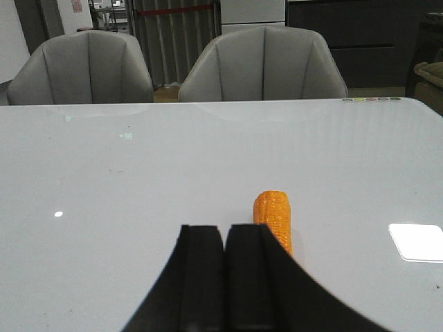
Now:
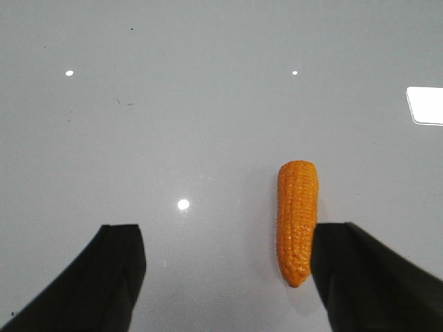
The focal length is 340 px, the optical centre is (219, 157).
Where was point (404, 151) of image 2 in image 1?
[368, 193]
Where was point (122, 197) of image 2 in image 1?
[103, 235]
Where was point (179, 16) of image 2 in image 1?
[169, 118]
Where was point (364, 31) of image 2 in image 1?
[323, 122]
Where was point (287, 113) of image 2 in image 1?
[262, 172]
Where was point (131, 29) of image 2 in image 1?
[128, 126]
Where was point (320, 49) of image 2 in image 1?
[287, 133]
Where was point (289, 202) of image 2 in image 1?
[263, 217]
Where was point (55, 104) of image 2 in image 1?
[51, 173]
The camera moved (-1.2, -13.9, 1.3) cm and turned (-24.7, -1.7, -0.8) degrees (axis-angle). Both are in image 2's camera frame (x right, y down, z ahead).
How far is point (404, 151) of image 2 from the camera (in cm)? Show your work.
Match in image 1: (368, 193)
Lens distortion: small
Corrected for the turn = (368, 193) rotated by (24.7, 1.7, 0.8) degrees = (388, 44)
Parallax in y = 44 - 151 = -107 px
Pixels from centre = 44 - 157 = -113 px
Depth = (focal length * move down - pixels from centre * move ahead) / parallax = (340 * (-13.9) - (-113) * 1.3) / (-107) = (-4726 - (-146.9)) / (-107) = -4579.1 / (-107) = 42.8 cm
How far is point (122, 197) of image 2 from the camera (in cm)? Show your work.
Match in image 1: (103, 235)
Lens distortion: small
Corrected for the turn = (103, 235) rotated by (24.7, 1.7, 0.8) degrees = (115, 85)
Parallax in y = 85 - 197 = -112 px
Pixels from centre = 85 - 157 = -72 px
Depth = (focal length * move down - pixels from centre * move ahead) / parallax = (340 * (-13.9) - (-72) * 1.3) / (-112) = (-4726 - (-93.6)) / (-112) = -4632.4 / (-112) = 41.4 cm
